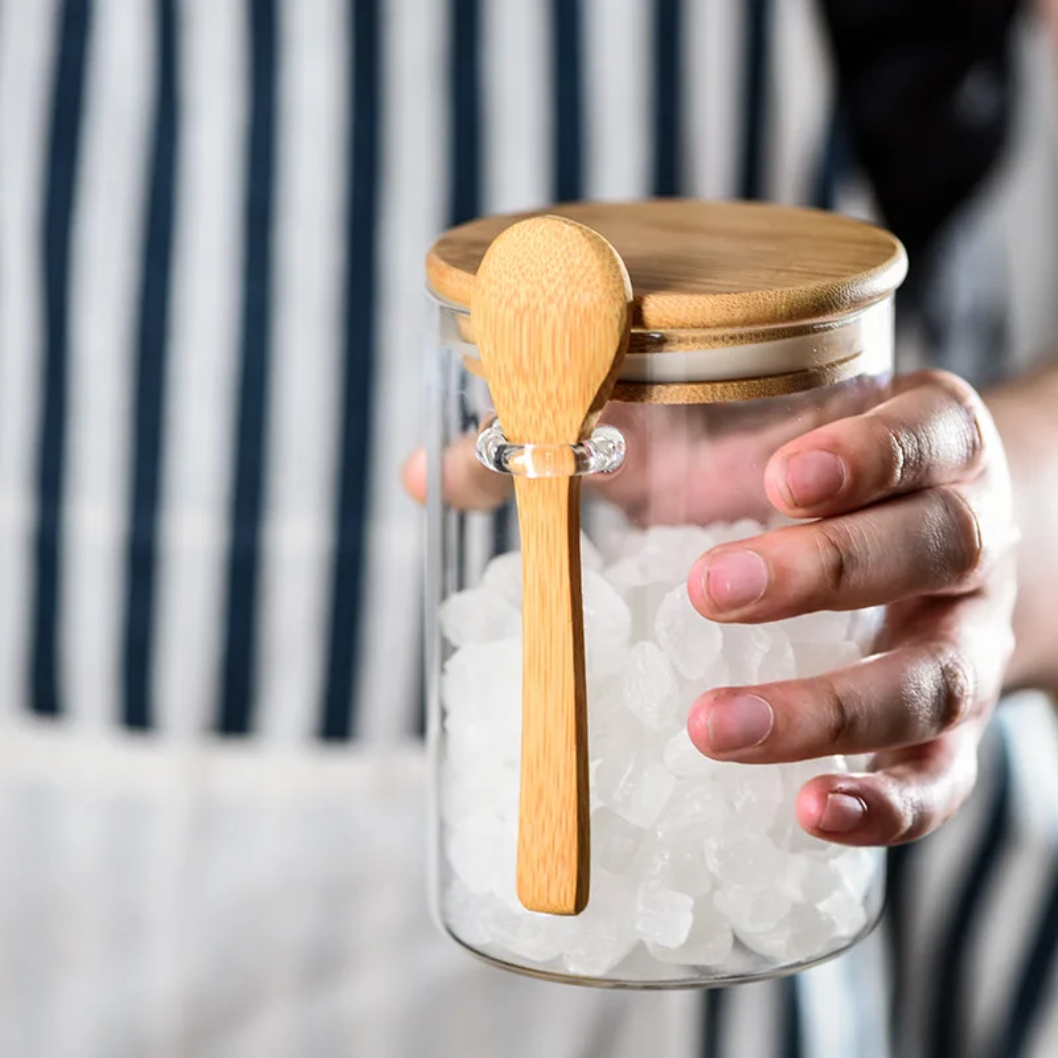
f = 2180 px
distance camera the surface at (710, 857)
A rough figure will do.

39 centimeters

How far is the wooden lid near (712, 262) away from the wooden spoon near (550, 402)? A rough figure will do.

5 centimeters

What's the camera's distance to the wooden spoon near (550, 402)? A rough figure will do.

36 centimeters

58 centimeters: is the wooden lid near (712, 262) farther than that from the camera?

No

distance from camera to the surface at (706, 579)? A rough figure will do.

38 centimeters

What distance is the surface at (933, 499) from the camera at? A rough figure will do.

41 centimeters

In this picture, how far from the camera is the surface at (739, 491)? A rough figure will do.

40 centimeters

